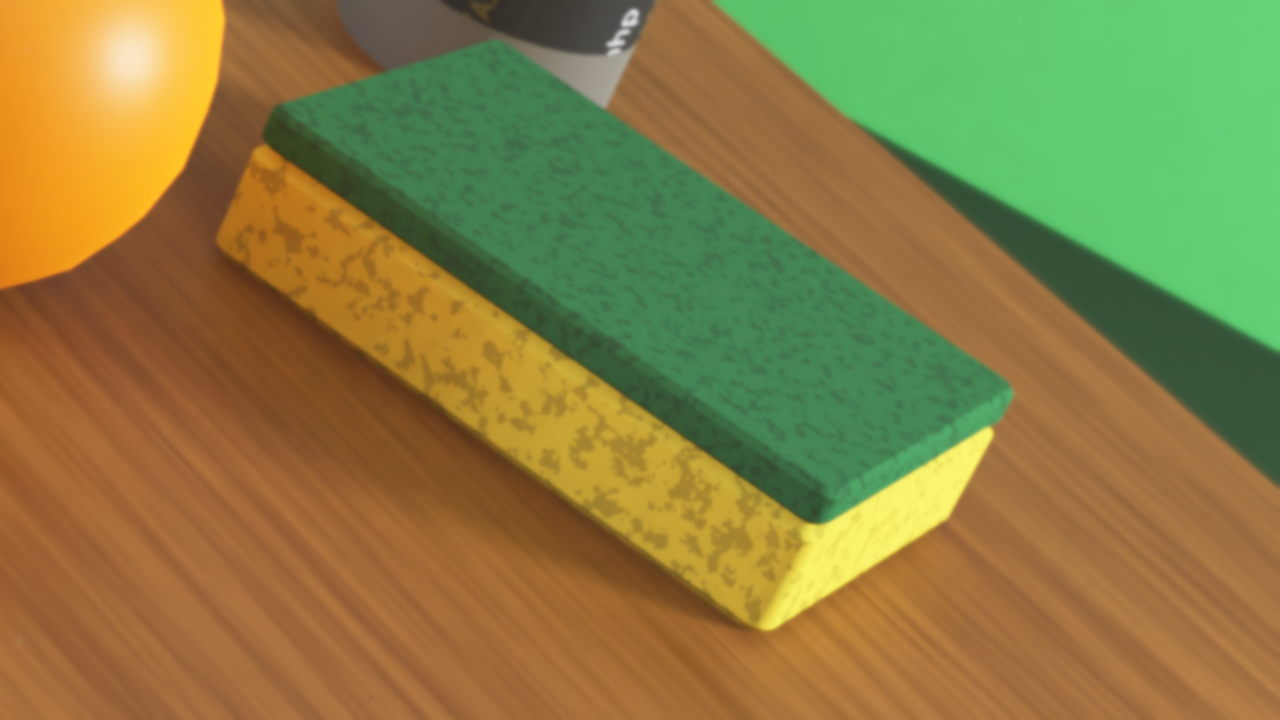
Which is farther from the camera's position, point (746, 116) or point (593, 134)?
point (746, 116)

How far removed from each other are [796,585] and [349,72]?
0.463 feet

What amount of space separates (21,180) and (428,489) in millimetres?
75

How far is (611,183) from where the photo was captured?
1.815 ft

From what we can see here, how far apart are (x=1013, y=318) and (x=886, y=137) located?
0.857 m

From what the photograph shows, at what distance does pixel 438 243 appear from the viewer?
0.520 meters

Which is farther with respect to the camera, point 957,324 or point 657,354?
point 957,324

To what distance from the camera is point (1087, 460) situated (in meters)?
0.603

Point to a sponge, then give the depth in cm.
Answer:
[614,325], 51.5 cm

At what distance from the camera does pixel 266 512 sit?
0.487 meters

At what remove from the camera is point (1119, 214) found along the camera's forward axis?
147.5 centimetres

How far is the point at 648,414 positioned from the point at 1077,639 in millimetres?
79

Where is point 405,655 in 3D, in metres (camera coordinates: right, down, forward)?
(-0.029, 0.036, 0.472)

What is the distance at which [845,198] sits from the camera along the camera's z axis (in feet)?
2.134

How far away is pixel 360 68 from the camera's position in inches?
24.10

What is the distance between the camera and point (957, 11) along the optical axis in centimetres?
146.5

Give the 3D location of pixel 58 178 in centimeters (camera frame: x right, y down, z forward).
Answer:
(-7.0, -2.2, 46.7)

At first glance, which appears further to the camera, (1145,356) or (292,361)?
(1145,356)
